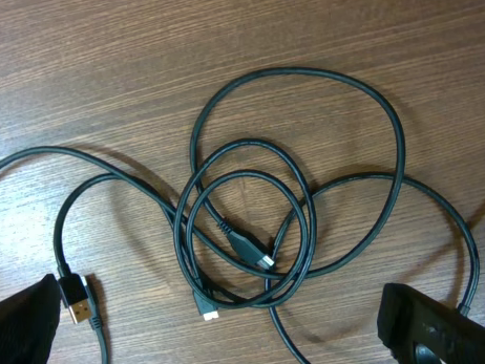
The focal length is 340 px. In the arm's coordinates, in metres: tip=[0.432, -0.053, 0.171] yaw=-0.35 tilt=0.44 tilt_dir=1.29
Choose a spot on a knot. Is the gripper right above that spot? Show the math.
Knot: at (249, 217)
Spot straight below the gripper: (233, 221)
Gap right in the picture: about 0.013 m
Gap up in the picture: about 0.004 m
Picture right, in the arm's axes = (cos(yaw), sin(yaw)) = (cos(-0.35), sin(-0.35)) = (0.939, -0.343)
Picture up, in the arm's axes = (-sin(yaw), cos(yaw)) = (0.343, 0.939)
Move = gap right * picture right + gap up * picture up = 0.013 * (0.939, -0.343) + 0.004 * (0.343, 0.939) = (0.014, -0.001) m
Goal = tip + move = (0.432, -0.053) + (0.014, -0.001) = (0.446, -0.054) m
Length of the move = sqrt(0.014^2 + (-0.001)^2) = 0.014 m
Lined up (within 0.02 m)? 0.014 < 0.02, so yes
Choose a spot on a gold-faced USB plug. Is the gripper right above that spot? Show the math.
Gold-faced USB plug: at (76, 297)
Spot straight below the gripper: (233, 221)
Gap right in the picture: about -0.126 m
Gap up in the picture: about -0.062 m
Picture right, in the arm's axes = (cos(yaw), sin(yaw)) = (cos(-0.35), sin(-0.35)) = (0.939, -0.343)
Picture up, in the arm's axes = (-sin(yaw), cos(yaw)) = (0.343, 0.939)
Move = gap right * picture right + gap up * picture up = -0.126 * (0.939, -0.343) + (-0.062) * (0.343, 0.939) = (-0.140, -0.015) m
Goal = tip + move = (0.432, -0.053) + (-0.140, -0.015) = (0.292, -0.068) m
Length of the move = sqrt((-0.140)^2 + (-0.015)^2) = 0.141 m
Lined up (within 0.02 m)? 0.141 >= 0.02, so no
